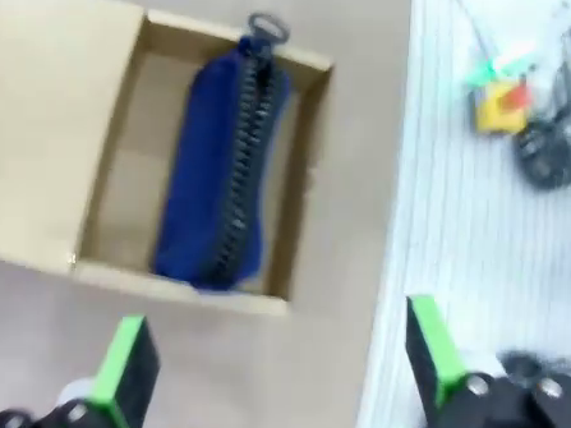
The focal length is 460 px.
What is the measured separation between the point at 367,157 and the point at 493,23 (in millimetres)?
419

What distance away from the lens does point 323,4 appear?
20.45 inches

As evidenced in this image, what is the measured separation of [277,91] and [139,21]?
0.141m

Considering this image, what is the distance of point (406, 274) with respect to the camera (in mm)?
665

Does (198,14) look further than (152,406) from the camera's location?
Yes

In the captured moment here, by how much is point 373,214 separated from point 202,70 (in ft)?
0.790

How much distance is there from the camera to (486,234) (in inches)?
28.24

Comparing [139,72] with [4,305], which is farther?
[139,72]

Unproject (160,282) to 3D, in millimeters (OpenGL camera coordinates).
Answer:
(-97, -54, -349)

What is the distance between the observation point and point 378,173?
0.516m

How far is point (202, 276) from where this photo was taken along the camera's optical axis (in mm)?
331

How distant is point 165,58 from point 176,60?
1.3cm

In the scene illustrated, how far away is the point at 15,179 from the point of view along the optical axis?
323 mm

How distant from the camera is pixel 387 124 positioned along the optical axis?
20.71 inches

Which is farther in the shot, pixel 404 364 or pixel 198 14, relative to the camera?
pixel 404 364

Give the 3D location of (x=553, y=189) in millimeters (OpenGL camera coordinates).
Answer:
(511, 40, -782)

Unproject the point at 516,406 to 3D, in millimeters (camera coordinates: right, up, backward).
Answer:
(55, -47, -96)

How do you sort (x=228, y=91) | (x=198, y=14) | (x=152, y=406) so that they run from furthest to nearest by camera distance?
(x=198, y=14), (x=152, y=406), (x=228, y=91)

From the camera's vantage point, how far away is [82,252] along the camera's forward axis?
372mm

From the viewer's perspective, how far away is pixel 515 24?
0.659m

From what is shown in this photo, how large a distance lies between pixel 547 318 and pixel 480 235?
23.2 centimetres

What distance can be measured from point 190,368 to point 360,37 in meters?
0.420

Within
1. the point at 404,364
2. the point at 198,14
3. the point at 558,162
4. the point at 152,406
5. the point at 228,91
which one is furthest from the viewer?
the point at 558,162
